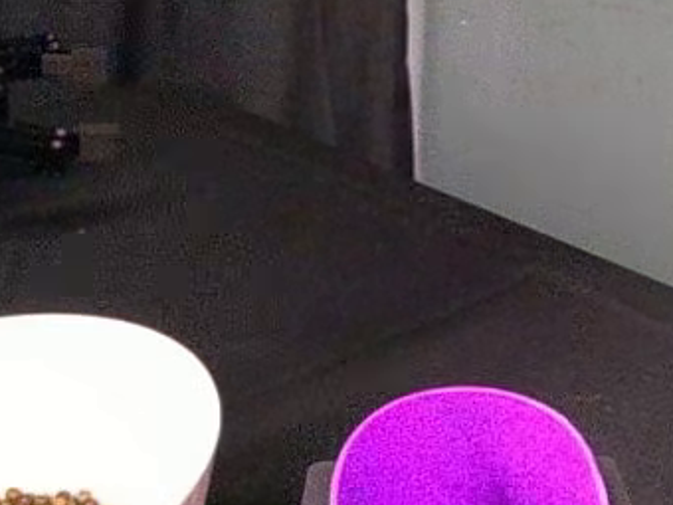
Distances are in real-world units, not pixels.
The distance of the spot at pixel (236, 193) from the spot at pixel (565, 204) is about 43.2cm.
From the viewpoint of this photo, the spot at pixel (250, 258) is 48.9cm away.
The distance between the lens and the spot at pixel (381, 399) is 35.5cm.
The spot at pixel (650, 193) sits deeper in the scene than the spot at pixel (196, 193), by 17.8cm.
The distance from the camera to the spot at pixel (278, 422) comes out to 34.4cm.
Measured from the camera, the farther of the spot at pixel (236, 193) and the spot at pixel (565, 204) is the spot at pixel (565, 204).
